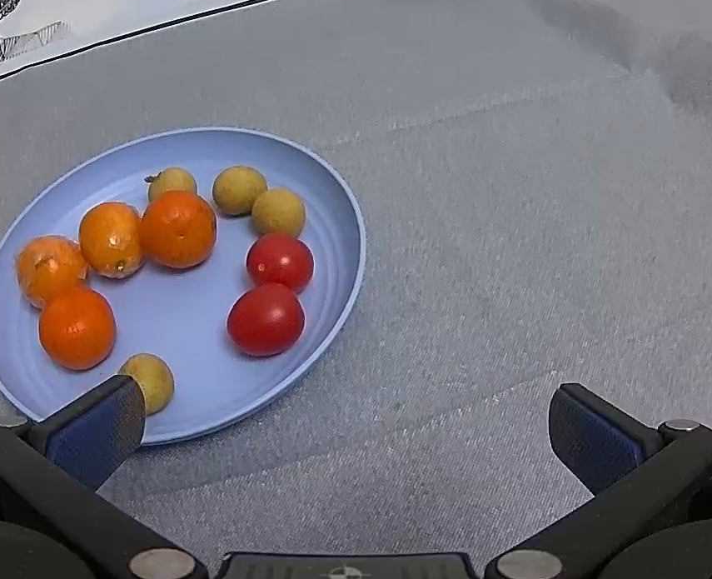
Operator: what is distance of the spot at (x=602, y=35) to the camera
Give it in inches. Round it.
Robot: Looks like 16 inches.
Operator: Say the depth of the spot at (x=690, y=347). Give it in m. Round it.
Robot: Somewhere near 0.26 metres.
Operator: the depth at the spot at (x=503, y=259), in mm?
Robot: About 303 millimetres from the camera.
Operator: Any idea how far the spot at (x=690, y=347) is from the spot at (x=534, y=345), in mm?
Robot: Somewhere around 78 millimetres.
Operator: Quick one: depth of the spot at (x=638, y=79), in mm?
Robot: 391 millimetres or so.
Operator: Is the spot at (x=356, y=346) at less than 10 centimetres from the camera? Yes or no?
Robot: no
